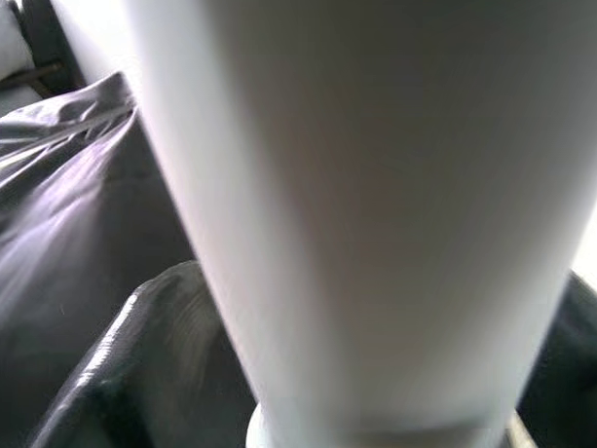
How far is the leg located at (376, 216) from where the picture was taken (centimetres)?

Looks like 4.9 centimetres.

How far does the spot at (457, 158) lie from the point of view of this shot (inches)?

Maybe 1.8 inches.

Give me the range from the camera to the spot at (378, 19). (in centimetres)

Close to 3.8 centimetres.

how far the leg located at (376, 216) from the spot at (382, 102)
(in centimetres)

Close to 1.4 centimetres.

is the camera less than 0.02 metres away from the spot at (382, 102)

No

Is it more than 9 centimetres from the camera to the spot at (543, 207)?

No

